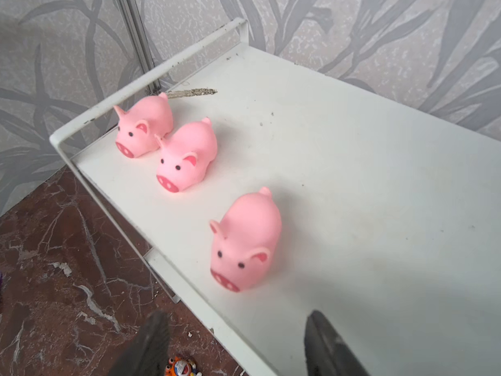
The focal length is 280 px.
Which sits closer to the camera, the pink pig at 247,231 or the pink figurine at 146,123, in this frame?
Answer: pink pig
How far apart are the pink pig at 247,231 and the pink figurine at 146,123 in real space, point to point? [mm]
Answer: 100
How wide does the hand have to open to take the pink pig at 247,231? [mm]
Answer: 32
